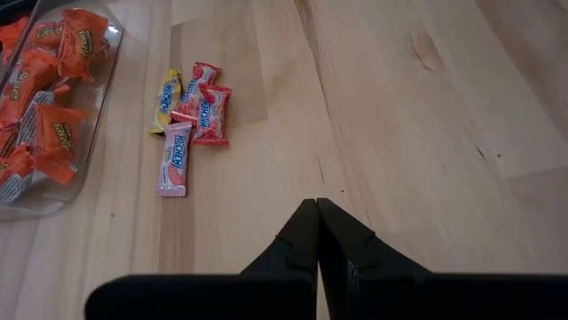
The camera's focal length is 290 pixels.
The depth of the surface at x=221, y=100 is 0.238 m.
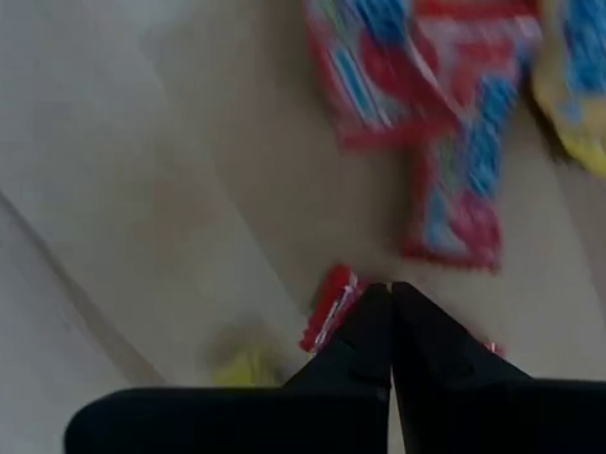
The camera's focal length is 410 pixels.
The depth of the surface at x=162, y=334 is 0.116 m.
